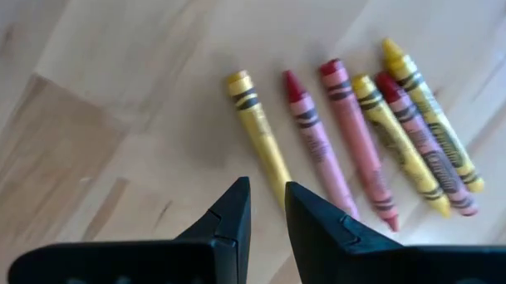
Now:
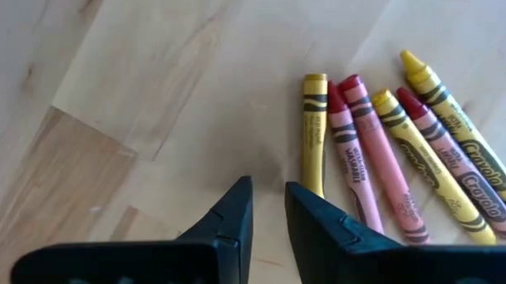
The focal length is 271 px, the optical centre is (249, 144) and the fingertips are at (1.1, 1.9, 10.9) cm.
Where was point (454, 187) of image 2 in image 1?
[419, 163]
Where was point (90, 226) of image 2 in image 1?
[80, 195]
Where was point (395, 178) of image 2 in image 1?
[367, 157]
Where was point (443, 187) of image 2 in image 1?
[409, 163]
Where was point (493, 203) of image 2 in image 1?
[451, 178]
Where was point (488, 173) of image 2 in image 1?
[448, 152]
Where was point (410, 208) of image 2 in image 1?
[379, 182]
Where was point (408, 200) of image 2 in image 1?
[377, 176]
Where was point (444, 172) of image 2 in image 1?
[412, 150]
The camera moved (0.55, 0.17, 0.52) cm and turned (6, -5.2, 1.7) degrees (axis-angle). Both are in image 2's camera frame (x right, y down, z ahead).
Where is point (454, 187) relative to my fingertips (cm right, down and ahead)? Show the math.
In image 1: (419, 163)
Lens distortion: small
Without the rotation = (419, 163) rotated by (-6, 5.2, -1.7) degrees = (459, 188)
Shift in x = 459 - 454 = 5 px, too small to triangulate
Depth ≈ 11.0 cm
Right of the camera ≈ 8.5 cm
Down from the camera ≈ 1.7 cm
Offset = (right, down, depth) - fingertips = (8.5, 1.7, 11.0) - (1.1, 1.9, 10.9) = (7.4, -0.2, 0.1) cm
Between the fingers? no
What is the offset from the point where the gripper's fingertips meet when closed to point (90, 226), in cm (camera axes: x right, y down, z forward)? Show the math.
In image 1: (80, 195)
Lens distortion: small
Without the rotation = (80, 195) rotated by (-6, 5.2, -1.7) degrees = (111, 226)
Shift in x = 111 - 90 = 21 px
Pixels from centre = 111 - 249 = -138 px
Depth = (focal length × move right - pixels from centre × move ahead) / shift = (271 × 0.55 - (-138) × 0.52) / 21 = (149.05 - (-71.76)) / 21 = 220.81 / 21 = 10.5 cm
Right of the camera = (x - centre x) × depth / focal length = (90 - 249) × 10.5 / 271 = -6.2 cm
Down from the camera = (y - centre y) × depth / focal length = (226 - 144) × 10.5 / 271 = 3.2 cm
Offset = (right, down, depth) - fingertips = (-6.2, 3.2, 10.5) - (1.1, 1.9, 10.9) = (-7.3, 1.3, -0.4) cm
Between the fingers? no
